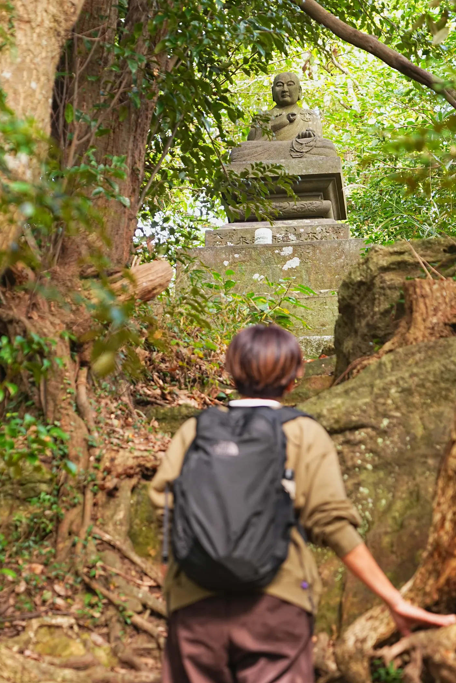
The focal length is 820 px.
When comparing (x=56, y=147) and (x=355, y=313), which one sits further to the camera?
(x=355, y=313)

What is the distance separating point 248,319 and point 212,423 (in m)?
5.64

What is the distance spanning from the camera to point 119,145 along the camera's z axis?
5953mm

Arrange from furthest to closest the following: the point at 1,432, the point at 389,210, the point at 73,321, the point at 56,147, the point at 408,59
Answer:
the point at 389,210, the point at 408,59, the point at 73,321, the point at 1,432, the point at 56,147

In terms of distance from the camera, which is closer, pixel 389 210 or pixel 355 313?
pixel 355 313

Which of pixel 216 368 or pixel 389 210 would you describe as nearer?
pixel 216 368

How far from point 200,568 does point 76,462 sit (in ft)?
8.31

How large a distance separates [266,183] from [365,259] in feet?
6.62

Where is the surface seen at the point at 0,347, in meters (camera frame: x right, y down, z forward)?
(-1.25, 0.03, 4.51)

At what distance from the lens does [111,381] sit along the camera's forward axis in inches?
223

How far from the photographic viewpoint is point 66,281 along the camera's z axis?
5.36 meters

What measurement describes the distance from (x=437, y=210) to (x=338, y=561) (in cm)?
1162

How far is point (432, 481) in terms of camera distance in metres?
3.87

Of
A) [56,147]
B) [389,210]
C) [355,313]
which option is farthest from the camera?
[389,210]

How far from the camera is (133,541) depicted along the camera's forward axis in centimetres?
471

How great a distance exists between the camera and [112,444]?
507 centimetres

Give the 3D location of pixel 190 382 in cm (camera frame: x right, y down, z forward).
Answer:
(-31, 35, 695)

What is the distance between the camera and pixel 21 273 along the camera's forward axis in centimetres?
506

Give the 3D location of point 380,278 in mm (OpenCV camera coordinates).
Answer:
(1166, -484, 6261)

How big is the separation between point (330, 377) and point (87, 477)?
279 cm

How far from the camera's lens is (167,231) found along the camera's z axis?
7.81 m

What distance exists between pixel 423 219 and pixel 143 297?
892cm

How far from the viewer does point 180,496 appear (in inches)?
96.2
